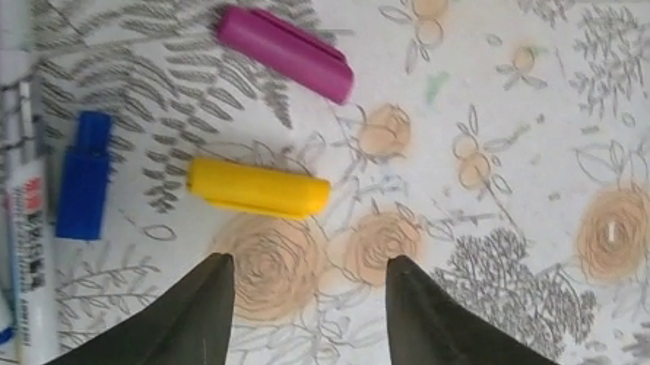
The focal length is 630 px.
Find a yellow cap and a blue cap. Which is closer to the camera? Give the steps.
Yellow cap: at (260, 187), depth ≈ 18.3 cm
Blue cap: at (85, 174), depth ≈ 16.2 cm
Comparison: 16.2 < 18.3
Answer: blue cap
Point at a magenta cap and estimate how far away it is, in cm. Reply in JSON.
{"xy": [284, 53], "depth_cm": 17.6}
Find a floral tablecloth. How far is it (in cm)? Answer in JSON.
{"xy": [631, 225], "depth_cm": 25.6}
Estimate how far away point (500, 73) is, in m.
0.215
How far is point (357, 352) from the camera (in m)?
0.221
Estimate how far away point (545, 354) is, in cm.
25.6
